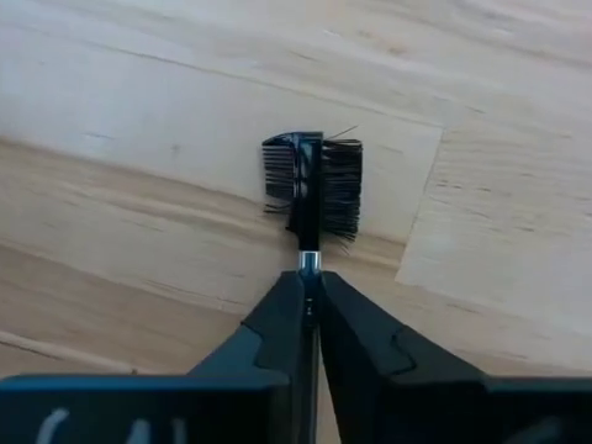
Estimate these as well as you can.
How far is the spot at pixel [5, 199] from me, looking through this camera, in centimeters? 9.4 cm from the camera.
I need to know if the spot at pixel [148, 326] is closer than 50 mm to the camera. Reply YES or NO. NO
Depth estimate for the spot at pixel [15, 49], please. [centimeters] Depth: 8.8 cm.
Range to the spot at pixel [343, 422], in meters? About 0.080 m.
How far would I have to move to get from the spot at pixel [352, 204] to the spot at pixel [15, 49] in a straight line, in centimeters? Straight line: 8.5 cm.
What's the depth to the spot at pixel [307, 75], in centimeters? It's 9.0 cm away.
